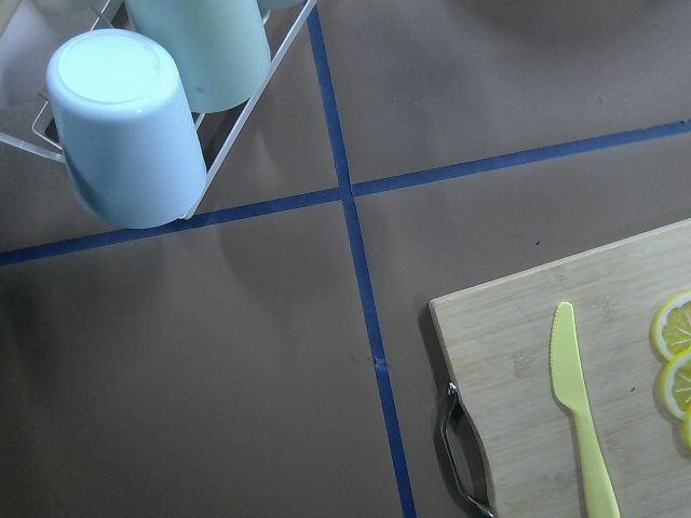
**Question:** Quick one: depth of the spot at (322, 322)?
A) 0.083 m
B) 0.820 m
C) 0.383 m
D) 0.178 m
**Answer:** C) 0.383 m

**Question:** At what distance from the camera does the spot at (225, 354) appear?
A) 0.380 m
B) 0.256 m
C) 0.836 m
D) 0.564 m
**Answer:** A) 0.380 m

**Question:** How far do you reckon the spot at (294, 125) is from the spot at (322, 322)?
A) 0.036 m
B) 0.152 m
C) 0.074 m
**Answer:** B) 0.152 m

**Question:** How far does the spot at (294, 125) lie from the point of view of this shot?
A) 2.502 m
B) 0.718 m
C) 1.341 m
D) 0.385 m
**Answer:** D) 0.385 m

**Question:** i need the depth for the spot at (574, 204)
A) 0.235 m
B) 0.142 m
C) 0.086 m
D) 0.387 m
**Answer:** D) 0.387 m

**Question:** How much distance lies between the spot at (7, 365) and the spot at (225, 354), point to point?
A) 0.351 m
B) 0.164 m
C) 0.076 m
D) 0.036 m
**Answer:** B) 0.164 m

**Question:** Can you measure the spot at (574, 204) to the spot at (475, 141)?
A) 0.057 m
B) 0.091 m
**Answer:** B) 0.091 m

